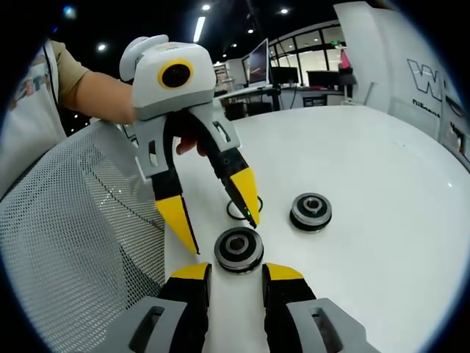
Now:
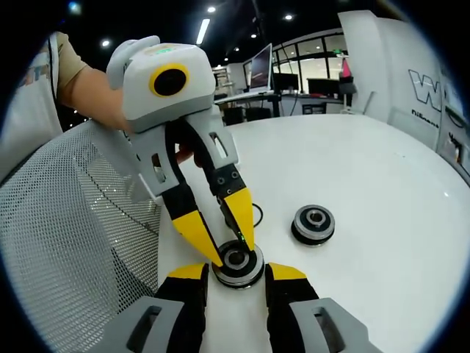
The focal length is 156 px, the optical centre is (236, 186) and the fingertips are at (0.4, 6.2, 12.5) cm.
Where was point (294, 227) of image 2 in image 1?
[291, 214]
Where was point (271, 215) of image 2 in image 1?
[270, 203]
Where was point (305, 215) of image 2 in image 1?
[302, 203]
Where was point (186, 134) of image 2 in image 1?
[190, 123]
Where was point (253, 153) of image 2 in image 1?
[254, 145]
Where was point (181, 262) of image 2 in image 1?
[185, 261]
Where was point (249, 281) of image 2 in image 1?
[249, 265]
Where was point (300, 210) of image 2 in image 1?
[298, 198]
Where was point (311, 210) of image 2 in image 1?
[308, 198]
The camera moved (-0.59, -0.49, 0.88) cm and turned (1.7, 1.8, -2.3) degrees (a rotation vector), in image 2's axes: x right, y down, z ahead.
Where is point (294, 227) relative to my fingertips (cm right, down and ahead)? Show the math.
Same point in image 1: (291, 214)
Lens distortion: small
Corrected for the turn = (291, 214) rotated by (-1.7, -1.8, 2.3) degrees = (285, 221)
Parallax in x = 285 - 294 = -9 px, too small to triangulate
Estimated depth ≈ 14.0 cm
Right of the camera ≈ 5.5 cm
Down from the camera ≈ 3.9 cm
From the fingertips = (right, down, depth) - fingertips = (5.5, 3.9, 14.0) - (0.4, 6.2, 12.5) = (5.1, -2.3, 1.5) cm
Between the fingers? no
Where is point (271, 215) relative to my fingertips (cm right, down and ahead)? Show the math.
Same point in image 1: (270, 203)
Lens distortion: small
Corrected for the turn = (270, 203) rotated by (-1.7, -1.8, 2.3) degrees = (264, 209)
Parallax in x = 264 - 271 = -7 px, too small to triangulate
Estimated depth ≈ 17.0 cm
Right of the camera = (x - centre x) × depth / focal length = (271 - 236) × 17.0 / 156 = 3.8 cm
Down from the camera = (y - centre y) × depth / focal length = (215 - 186) × 17.0 / 156 = 3.2 cm
From the fingertips = (right, down, depth) - fingertips = (3.8, 3.2, 17.0) - (0.4, 6.2, 12.5) = (3.4, -3.0, 4.5) cm
Between the fingers? no
